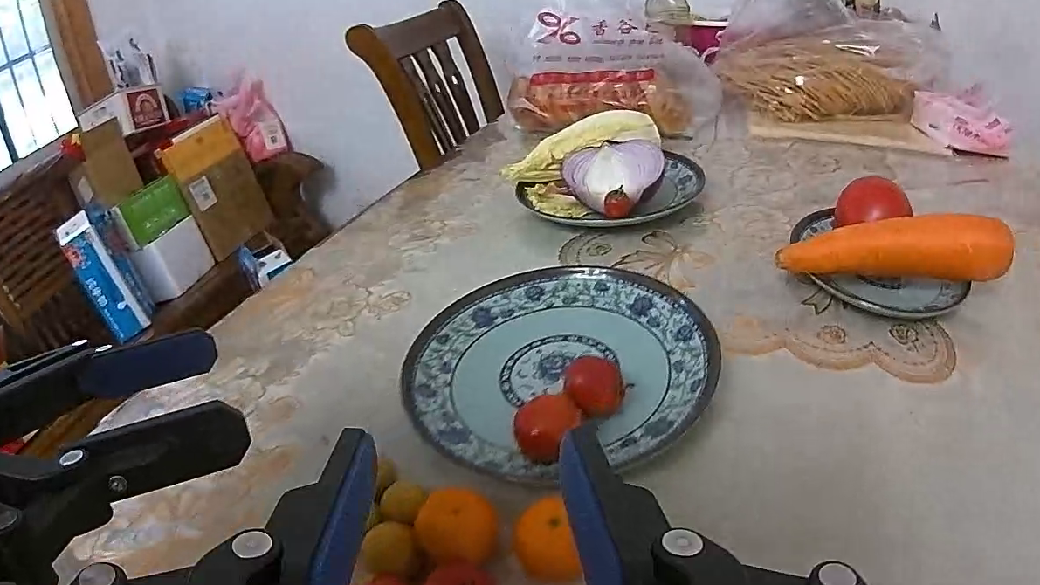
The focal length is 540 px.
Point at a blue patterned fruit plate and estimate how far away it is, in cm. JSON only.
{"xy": [506, 341], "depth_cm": 33.0}
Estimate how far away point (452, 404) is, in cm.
29.1
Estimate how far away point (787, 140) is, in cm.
53.2
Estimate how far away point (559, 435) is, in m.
0.23
